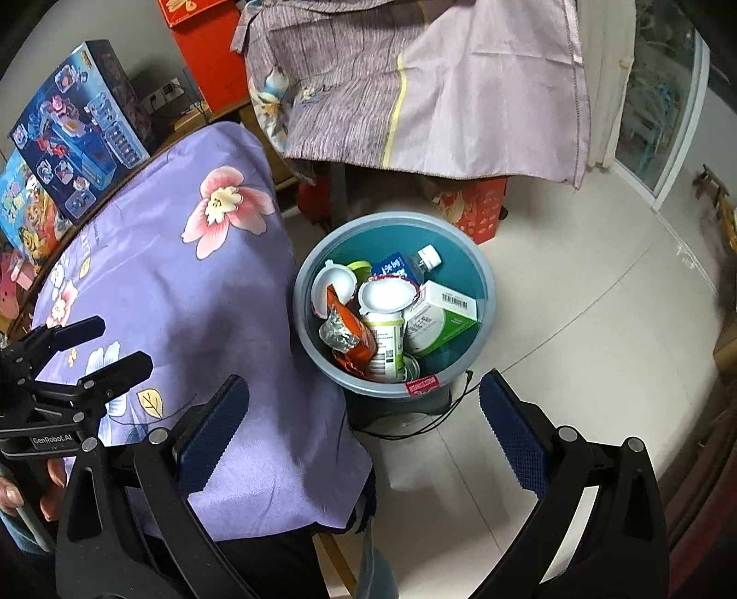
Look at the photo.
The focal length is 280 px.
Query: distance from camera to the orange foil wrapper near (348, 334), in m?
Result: 0.285
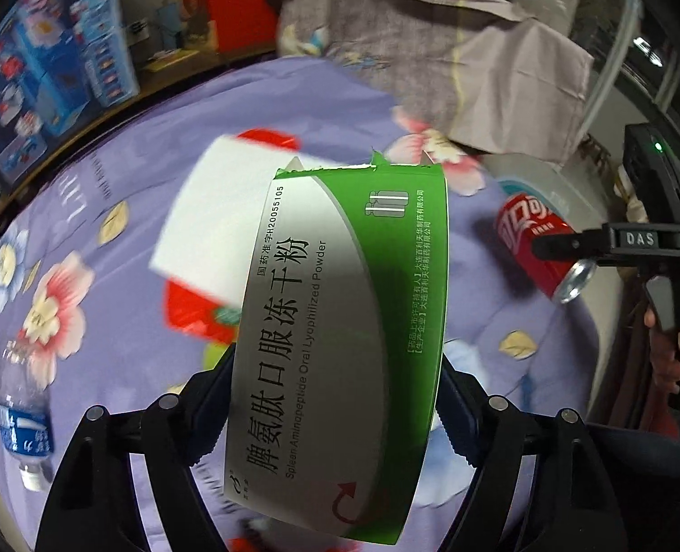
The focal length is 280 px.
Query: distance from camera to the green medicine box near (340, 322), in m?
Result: 0.082
